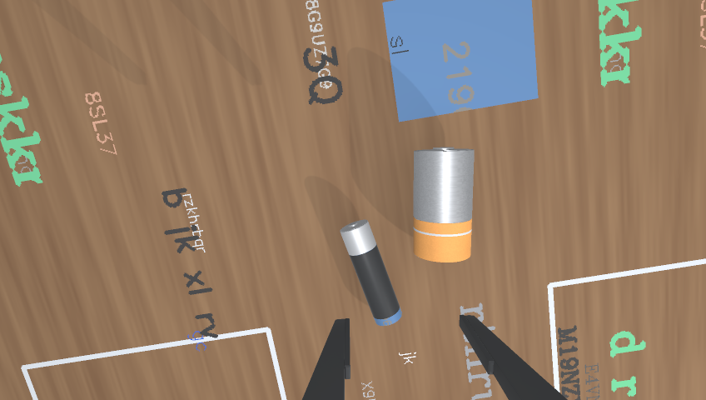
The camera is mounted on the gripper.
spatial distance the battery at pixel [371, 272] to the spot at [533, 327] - 0.122 metres
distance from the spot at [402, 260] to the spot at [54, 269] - 0.227 metres
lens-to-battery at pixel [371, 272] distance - 0.198 metres
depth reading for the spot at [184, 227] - 0.211 metres
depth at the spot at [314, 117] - 0.200 metres
